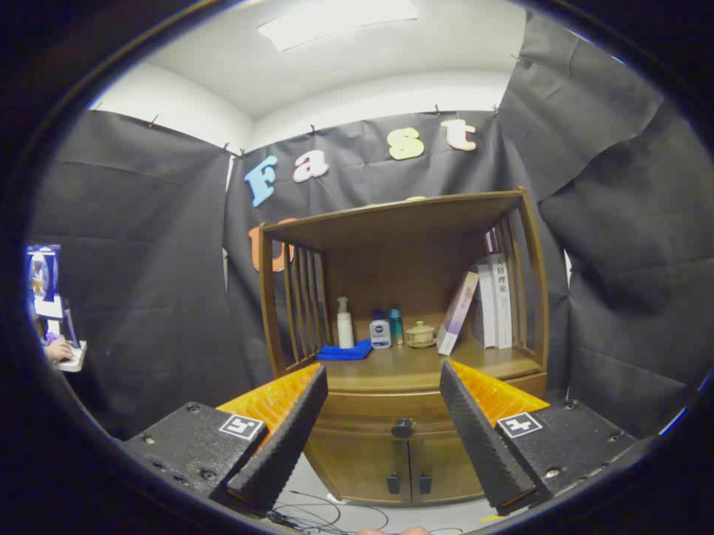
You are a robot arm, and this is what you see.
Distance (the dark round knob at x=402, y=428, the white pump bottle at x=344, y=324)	45.0 cm
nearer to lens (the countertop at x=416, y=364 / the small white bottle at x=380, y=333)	the countertop
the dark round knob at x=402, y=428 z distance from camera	30.1 cm
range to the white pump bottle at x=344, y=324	72.6 cm
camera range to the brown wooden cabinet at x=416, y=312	72.4 cm
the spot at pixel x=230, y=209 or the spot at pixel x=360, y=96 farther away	the spot at pixel x=360, y=96
